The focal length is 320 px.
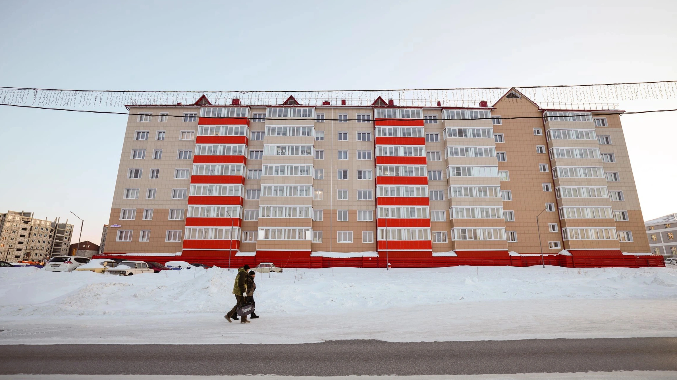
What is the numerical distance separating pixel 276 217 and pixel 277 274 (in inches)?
445

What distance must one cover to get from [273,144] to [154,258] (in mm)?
20880

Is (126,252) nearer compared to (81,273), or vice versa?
(81,273)

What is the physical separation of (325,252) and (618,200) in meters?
42.5

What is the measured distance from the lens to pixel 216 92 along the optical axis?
18515 millimetres

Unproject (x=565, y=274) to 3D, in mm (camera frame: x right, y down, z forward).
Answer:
(21486, 7940, 30047)

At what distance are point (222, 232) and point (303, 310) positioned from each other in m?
30.9

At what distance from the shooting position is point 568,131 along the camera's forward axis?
46072 millimetres

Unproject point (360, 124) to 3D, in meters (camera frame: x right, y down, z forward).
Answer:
(3.25, -9.61, 47.43)

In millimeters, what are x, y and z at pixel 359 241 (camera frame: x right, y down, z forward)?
(2819, 6831, 43333)

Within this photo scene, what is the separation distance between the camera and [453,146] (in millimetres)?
45130

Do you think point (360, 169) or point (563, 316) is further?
point (360, 169)

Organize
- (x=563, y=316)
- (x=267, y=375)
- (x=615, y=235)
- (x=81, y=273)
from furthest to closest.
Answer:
(x=615, y=235) > (x=81, y=273) > (x=563, y=316) > (x=267, y=375)

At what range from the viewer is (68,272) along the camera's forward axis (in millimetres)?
24088

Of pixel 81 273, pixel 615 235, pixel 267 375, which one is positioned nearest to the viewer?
pixel 267 375

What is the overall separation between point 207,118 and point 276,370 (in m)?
46.2

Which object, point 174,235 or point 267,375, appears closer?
point 267,375

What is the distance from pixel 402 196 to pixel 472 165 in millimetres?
10785

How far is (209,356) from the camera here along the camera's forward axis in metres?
7.15

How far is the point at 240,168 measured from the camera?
4458cm

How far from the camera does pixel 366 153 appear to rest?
46.3m

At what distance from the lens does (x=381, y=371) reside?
6.00m

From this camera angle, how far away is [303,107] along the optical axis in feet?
154
